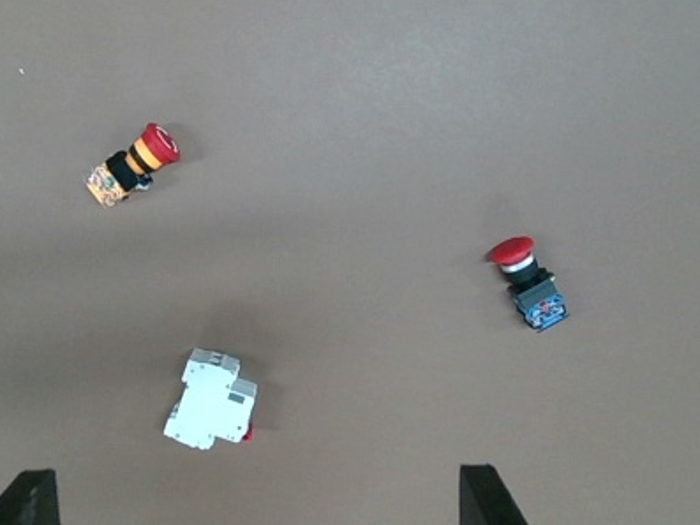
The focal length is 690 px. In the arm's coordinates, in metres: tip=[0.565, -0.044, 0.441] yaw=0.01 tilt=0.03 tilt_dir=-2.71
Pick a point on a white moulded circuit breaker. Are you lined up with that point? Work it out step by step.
White moulded circuit breaker: at (215, 406)
Going straight down, the gripper lands at: (299, 235)
Error right in the picture ≈ -0.072 m
Error up in the picture ≈ -0.143 m
Picture right, in the arm's axes = (cos(yaw), sin(yaw)) = (cos(0.01), sin(0.01)) = (1.000, 0.010)
Picture up, in the arm's axes = (-sin(yaw), cos(yaw)) = (-0.010, 1.000)
Move = error right × picture right + error up × picture up = -0.072 × (1.000, 0.010) + (-0.143) × (-0.010, 1.000) = (-0.071, -0.144) m
New position = tip + move = (0.565, -0.044) + (-0.071, -0.144) = (0.494, -0.188) m
Distance to move = √((-0.071)² + (-0.144)²) = 0.161 m
Lined up (within 0.02 m)? 0.161 ≥ 0.02, so no
